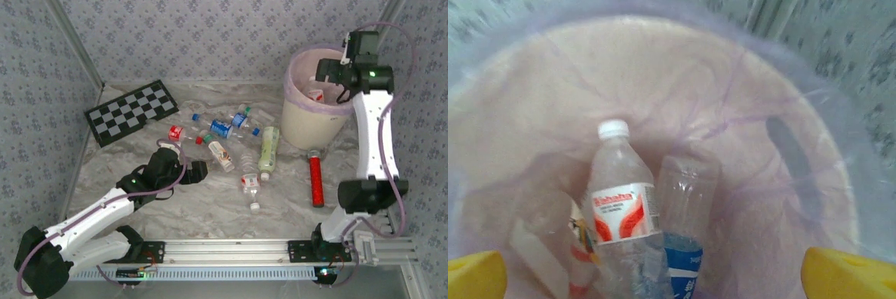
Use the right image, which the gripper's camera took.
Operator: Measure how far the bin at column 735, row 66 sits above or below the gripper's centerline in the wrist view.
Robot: Up 1.3 inches.
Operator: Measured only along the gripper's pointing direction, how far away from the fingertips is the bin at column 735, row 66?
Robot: 6.3 inches.
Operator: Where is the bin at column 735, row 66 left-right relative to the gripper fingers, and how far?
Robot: Right 2.5 inches.
